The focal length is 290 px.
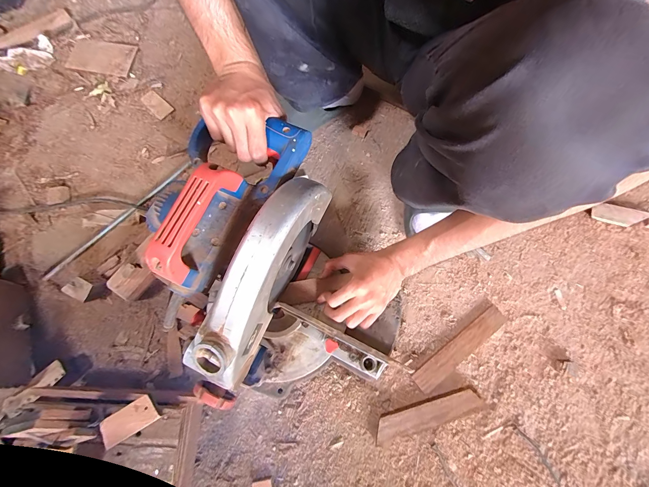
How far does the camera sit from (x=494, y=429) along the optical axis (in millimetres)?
454

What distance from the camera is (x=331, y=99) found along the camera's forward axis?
49.6cm

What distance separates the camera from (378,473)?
0.44m

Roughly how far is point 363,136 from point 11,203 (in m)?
0.71

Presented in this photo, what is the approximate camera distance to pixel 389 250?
0.44 metres

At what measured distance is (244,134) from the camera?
0.34 metres

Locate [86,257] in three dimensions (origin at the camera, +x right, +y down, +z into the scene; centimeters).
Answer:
(-43.7, 2.5, 53.9)

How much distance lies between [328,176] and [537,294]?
439 millimetres

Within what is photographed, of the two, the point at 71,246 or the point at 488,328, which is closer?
the point at 488,328

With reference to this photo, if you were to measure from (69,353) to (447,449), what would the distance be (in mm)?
625

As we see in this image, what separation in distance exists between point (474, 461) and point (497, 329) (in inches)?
7.93

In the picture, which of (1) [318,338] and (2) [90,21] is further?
(2) [90,21]

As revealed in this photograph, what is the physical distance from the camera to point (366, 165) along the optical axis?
0.59m

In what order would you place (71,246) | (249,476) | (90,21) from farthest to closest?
(90,21), (71,246), (249,476)

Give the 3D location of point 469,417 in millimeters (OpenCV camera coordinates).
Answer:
(226, 270, 457)

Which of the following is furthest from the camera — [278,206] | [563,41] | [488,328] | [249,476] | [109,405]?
[488,328]

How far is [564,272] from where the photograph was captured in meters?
0.54

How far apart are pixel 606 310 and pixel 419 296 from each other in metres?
0.33

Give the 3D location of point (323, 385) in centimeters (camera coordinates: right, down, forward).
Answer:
(-0.1, 22.5, 46.8)

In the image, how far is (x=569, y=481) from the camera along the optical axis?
0.43m

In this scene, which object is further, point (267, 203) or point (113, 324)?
point (113, 324)

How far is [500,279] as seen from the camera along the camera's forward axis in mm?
530

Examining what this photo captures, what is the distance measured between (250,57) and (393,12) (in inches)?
7.57
